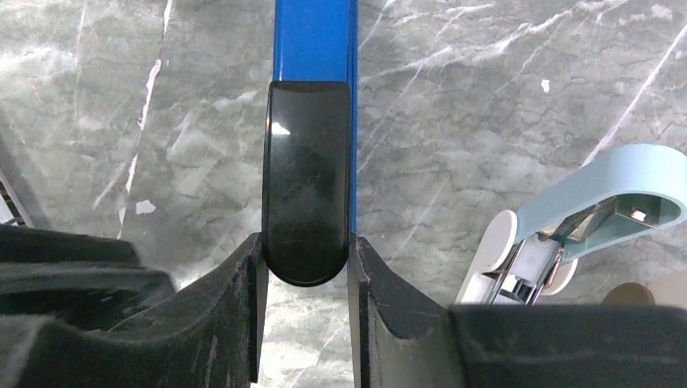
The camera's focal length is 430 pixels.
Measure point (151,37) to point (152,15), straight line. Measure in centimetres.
0.9 cm

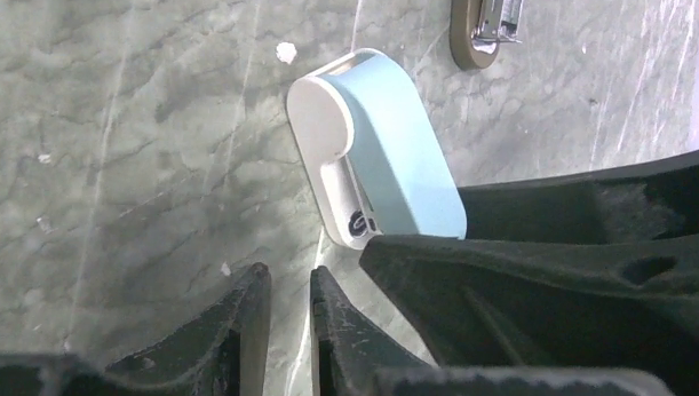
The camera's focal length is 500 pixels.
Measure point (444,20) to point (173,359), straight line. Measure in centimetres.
17.7 cm

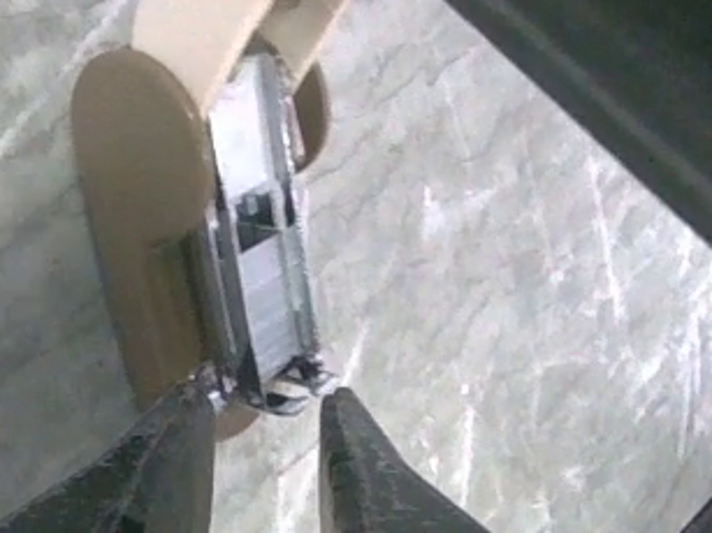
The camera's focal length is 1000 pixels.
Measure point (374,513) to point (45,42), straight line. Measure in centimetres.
8.7 cm

